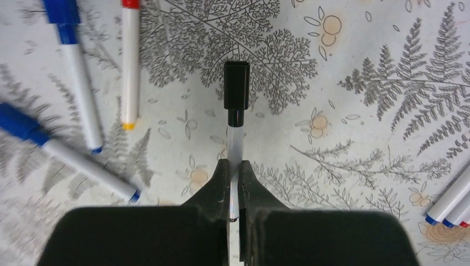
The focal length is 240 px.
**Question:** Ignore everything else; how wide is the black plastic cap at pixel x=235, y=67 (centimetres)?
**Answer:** 1.2 centimeters

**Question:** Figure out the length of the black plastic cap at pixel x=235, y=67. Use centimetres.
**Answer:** 3.3 centimeters

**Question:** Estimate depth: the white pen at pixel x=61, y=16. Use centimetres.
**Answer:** 12.6 centimeters

